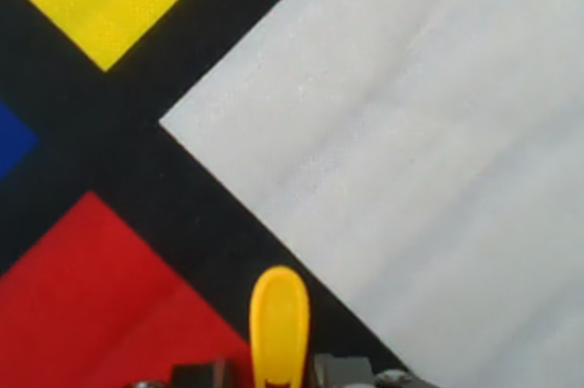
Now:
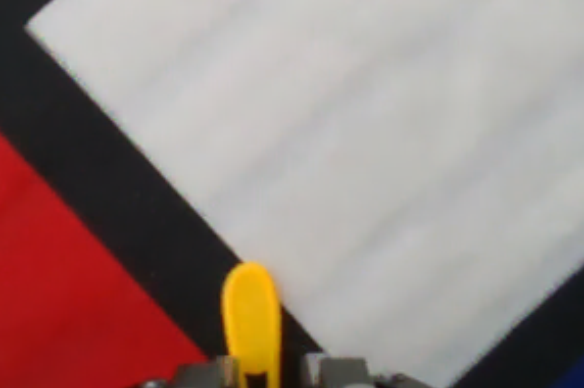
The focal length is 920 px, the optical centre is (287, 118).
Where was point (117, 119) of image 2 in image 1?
[254, 217]
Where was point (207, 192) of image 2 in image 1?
[351, 288]
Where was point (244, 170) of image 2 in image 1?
[388, 263]
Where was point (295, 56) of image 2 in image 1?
[436, 142]
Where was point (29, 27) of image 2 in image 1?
[161, 124]
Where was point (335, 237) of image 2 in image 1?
[487, 329]
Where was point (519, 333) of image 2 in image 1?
out of view
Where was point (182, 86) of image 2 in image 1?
[320, 180]
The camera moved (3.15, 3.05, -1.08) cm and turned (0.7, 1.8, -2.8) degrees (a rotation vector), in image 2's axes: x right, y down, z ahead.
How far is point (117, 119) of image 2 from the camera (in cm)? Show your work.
Same point in image 1: (254, 217)
Lens distortion: small
Corrected for the turn = (254, 217) rotated by (-0.7, -1.8, 2.8) degrees = (220, 226)
Disparity in y = 226 - 119 = 107 px
Pixels from centre = 226 - 118 = 108 px
Depth = (focal length * move down - pixels from centre * move ahead) / disparity = (920 * 3.05 - 108 * (-1.08)) / 107 = (2806 - (-116.64)) / 107 = 2922.64 / 107 = 27.3 cm
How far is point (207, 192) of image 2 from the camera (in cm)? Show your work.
Same point in image 1: (351, 288)
Lens distortion: small
Corrected for the turn = (351, 288) rotated by (-0.7, -1.8, 2.8) degrees = (313, 302)
Disparity in y = 302 - 192 = 110 px
Pixels from centre = 302 - 118 = 184 px
Depth = (focal length * move down - pixels from centre * move ahead) / disparity = (920 * 3.05 - 184 * (-1.08)) / 110 = (2806 - (-198.72)) / 110 = 3004.72 / 110 = 27.3 cm
